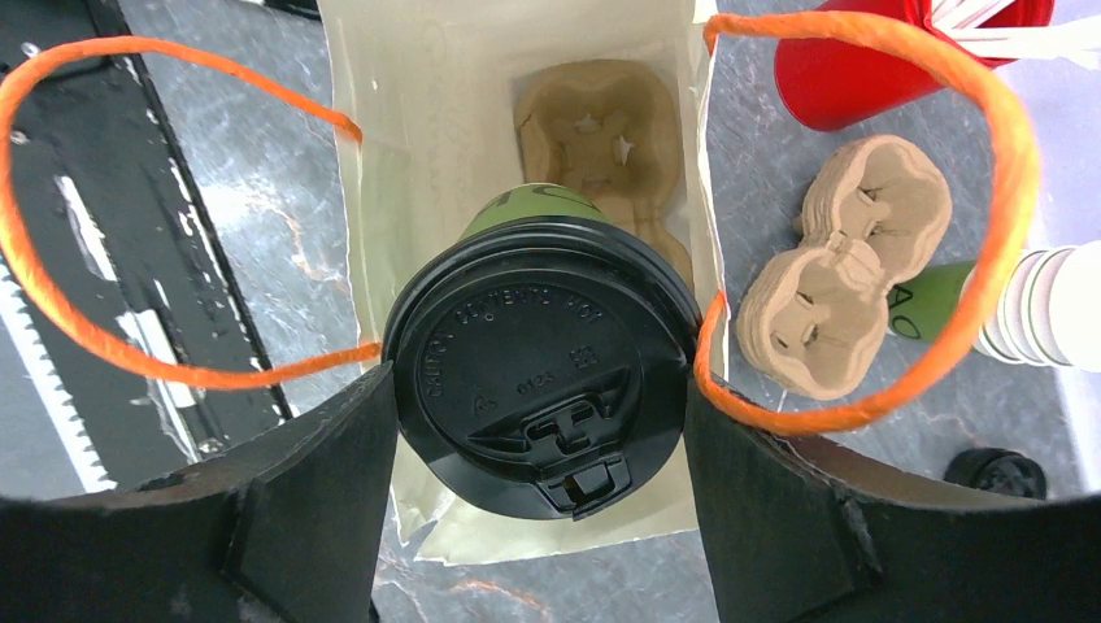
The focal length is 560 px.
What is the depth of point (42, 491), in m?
0.362
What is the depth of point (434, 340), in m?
0.138
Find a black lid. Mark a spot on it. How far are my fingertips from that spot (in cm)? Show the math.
Where the fingertips would meet: at (541, 376), depth ≈ 15.0 cm
Black lid: at (544, 323), depth ≈ 13.6 cm
Ahead = object depth − fingertip depth = 13.6 − 15.0 = -1.4 cm
Right of the fingertips ≈ 0.1 cm
Down from the fingertips ≈ -1.4 cm
Total distance = √(ahead² + right² + down²) = √((-1.4)² + 0.1² + (-1.4)²) = 2.0 cm
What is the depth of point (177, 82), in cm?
37.6
